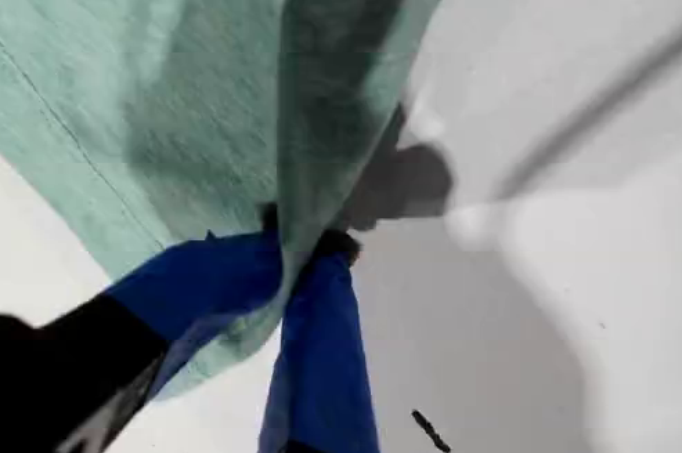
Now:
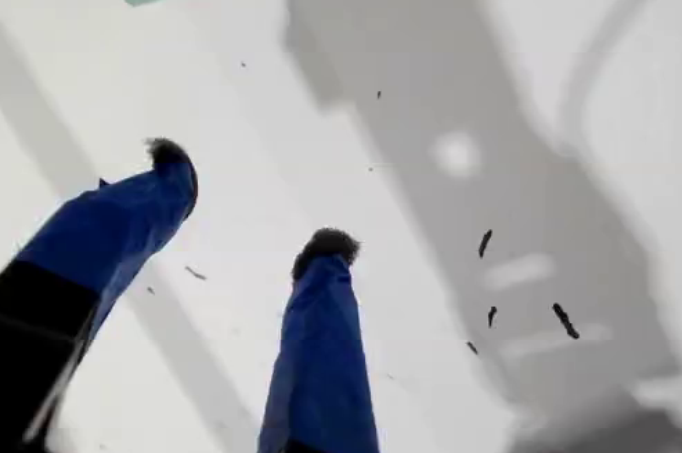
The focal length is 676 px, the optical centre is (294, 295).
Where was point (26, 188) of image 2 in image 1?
out of view
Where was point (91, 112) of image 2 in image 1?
out of view
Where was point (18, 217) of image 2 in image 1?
out of view
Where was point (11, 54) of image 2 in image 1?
out of view
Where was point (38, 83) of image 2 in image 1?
out of view
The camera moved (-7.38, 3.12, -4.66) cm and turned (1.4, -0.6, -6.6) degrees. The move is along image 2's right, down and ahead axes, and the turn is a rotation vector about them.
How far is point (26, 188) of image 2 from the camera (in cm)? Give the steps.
Same point in image 1: out of view, so can't triangulate
Estimated depth ~ 32.7 cm
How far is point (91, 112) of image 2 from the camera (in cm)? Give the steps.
Same point in image 1: out of view, so can't triangulate
Estimated depth ~ 28.8 cm
